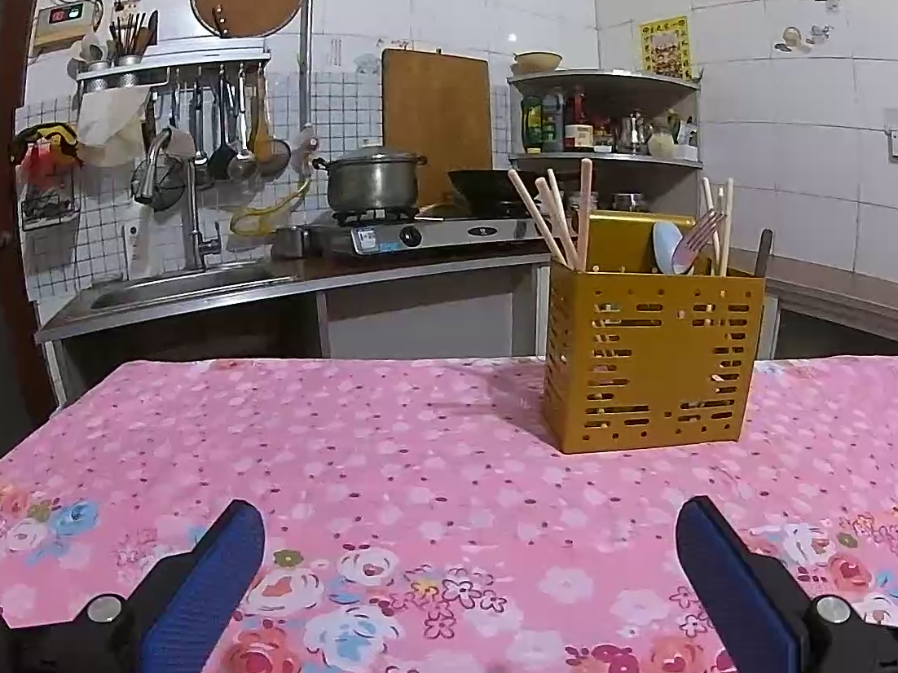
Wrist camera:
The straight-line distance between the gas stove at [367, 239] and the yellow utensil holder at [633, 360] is 89.7 cm.
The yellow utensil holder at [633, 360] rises 11.6 cm from the table.
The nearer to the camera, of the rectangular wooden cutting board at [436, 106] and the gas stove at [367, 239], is the gas stove.
